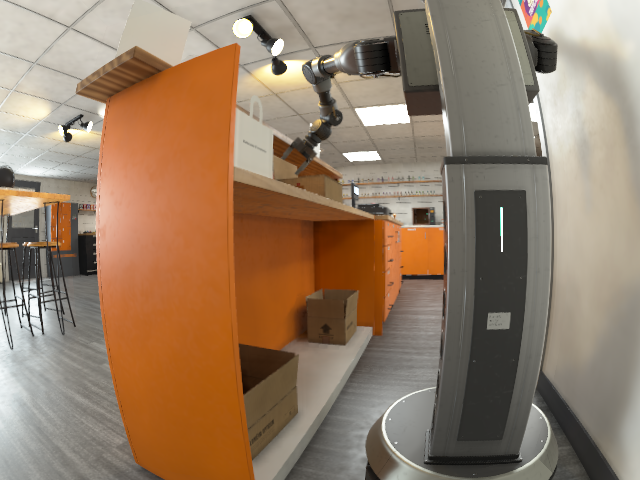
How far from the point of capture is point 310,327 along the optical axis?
1935mm

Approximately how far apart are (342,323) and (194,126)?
1.522 meters

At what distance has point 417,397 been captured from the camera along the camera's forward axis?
86.5 centimetres

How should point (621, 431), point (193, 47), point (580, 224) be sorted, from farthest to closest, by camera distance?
point (193, 47) > point (580, 224) > point (621, 431)

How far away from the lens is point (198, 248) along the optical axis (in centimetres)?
60.1

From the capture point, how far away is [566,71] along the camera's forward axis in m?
0.819

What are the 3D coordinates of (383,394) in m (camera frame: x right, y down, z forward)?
(0.302, 0.736, 1.362)

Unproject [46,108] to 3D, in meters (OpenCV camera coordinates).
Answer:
(-2.753, -1.324, 2.135)

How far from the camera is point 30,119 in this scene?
2.238 metres

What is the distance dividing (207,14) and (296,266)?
5.626ft

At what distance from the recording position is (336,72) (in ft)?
3.360

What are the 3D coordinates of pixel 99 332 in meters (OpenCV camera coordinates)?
(-1.809, 0.759, 2.076)

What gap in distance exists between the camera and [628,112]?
51.0cm

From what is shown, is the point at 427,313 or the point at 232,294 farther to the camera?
the point at 427,313

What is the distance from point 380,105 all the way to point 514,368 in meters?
3.008

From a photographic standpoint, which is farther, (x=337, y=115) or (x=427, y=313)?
(x=427, y=313)

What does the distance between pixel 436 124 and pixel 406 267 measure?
95.62 inches

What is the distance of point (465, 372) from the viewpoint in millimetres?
535

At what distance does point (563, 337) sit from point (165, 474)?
5.036 ft

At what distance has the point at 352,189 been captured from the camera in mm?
2829

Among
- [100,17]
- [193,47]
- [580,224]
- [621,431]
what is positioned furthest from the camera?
[193,47]

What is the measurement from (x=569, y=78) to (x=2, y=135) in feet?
17.033

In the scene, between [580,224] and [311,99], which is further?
[311,99]
